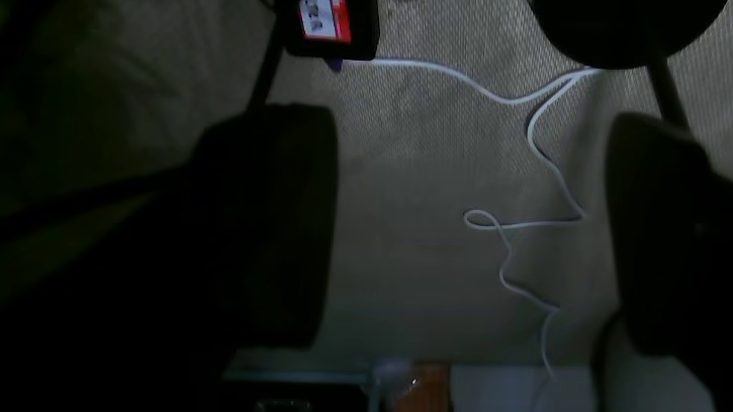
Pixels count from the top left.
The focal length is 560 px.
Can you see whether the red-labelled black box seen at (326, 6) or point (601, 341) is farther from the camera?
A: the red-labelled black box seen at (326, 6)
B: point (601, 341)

B

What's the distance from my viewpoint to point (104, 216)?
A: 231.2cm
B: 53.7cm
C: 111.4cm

C

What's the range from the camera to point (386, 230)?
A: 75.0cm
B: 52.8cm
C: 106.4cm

C

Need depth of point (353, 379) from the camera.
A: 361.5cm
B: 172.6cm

B

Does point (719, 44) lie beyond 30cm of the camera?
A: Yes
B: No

A

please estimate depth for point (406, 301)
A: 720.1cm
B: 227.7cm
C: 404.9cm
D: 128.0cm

D

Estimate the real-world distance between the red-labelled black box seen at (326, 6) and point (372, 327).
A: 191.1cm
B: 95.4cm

B

